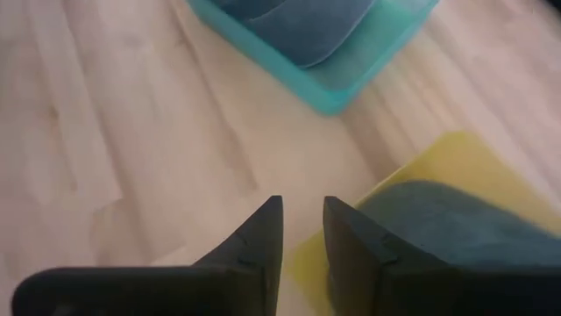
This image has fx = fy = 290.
**Question:** Figure out the three-component gripper-frame offset to the teal bin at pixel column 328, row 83. Reply in plain English.
**Answer:** 4.5 centimetres right, 2.2 centimetres up and 23.8 centimetres forward in the hand's frame.

**Question:** How far off are the gripper fingertips from the blue denim hat? Tell me briefly.
**Answer:** approx 28.0 centimetres

